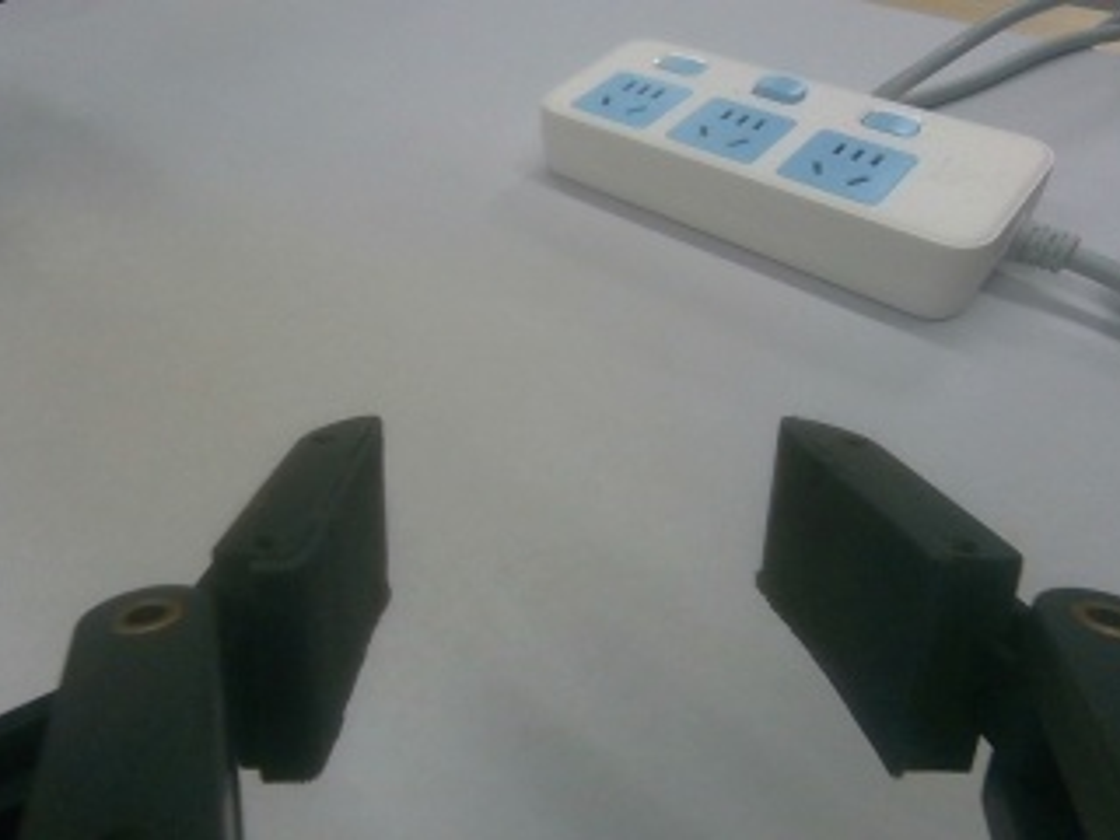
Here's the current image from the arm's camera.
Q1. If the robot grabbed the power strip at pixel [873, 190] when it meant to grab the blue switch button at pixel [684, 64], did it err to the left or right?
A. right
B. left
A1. A.

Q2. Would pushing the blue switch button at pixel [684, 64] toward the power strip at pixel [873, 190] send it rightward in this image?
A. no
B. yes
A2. B.

